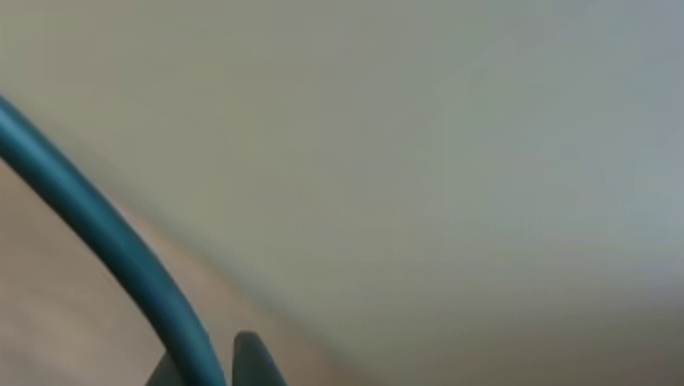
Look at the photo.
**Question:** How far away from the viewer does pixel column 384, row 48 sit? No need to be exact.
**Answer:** 21 inches

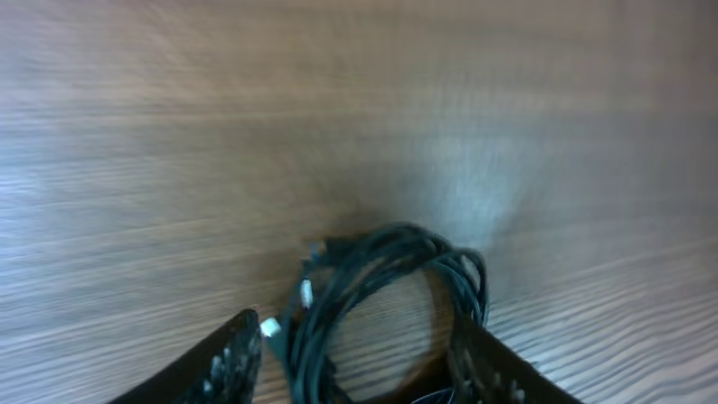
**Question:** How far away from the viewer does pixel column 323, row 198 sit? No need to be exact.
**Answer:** 8 inches

